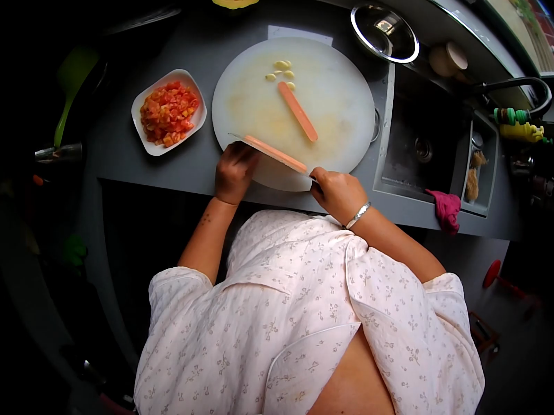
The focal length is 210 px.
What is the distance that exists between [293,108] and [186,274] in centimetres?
38.5

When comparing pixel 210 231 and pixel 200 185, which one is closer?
pixel 210 231

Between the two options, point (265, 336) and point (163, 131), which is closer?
point (265, 336)

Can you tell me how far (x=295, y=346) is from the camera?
14.0 centimetres

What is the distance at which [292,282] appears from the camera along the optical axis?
0.21 m

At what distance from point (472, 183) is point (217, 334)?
3.088ft

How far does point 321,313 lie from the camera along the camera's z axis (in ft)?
0.56

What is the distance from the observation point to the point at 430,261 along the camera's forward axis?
28.5 cm

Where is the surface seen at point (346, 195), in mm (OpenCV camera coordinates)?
(113, -19, 336)

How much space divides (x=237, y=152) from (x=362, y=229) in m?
0.26

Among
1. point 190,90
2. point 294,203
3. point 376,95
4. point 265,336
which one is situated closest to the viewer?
point 265,336

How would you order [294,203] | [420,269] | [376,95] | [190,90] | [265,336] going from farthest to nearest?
[294,203] → [376,95] → [190,90] → [420,269] → [265,336]

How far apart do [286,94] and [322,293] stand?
39.7 cm

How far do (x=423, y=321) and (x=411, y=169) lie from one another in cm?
71.8

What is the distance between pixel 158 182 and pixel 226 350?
0.46m

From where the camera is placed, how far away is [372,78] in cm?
44.0

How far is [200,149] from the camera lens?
469mm

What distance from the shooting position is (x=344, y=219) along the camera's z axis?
1.120ft

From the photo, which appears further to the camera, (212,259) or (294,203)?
(294,203)

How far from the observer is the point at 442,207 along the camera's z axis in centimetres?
52.0

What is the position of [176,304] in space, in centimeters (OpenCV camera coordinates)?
(-13.8, 13.3, 24.9)

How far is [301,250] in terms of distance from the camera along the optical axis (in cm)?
25.3

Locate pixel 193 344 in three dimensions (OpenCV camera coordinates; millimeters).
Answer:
(-83, 136, 168)
